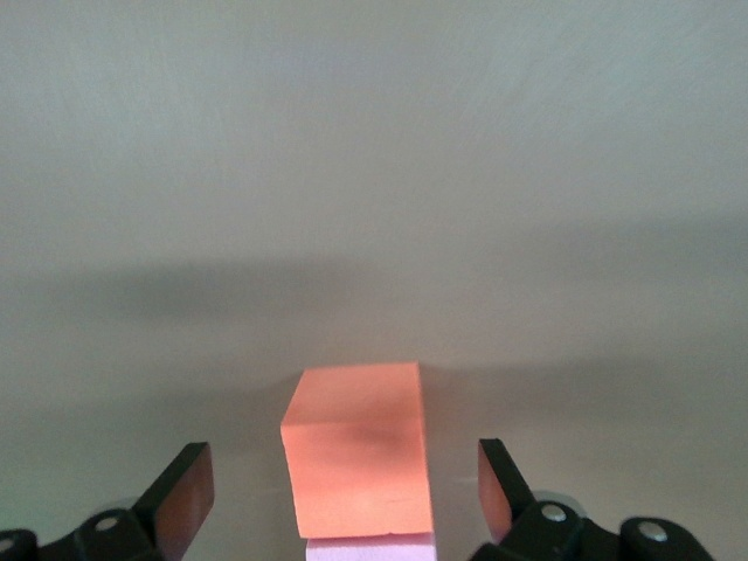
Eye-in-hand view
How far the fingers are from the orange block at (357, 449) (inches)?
1.2 in

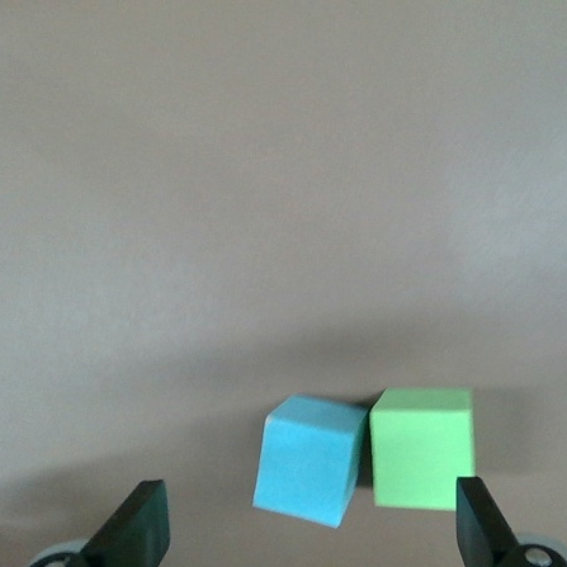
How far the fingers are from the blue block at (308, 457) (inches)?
6.0 in

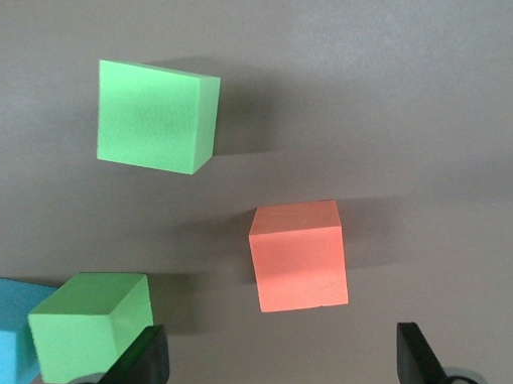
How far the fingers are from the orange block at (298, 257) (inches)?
4.0 in

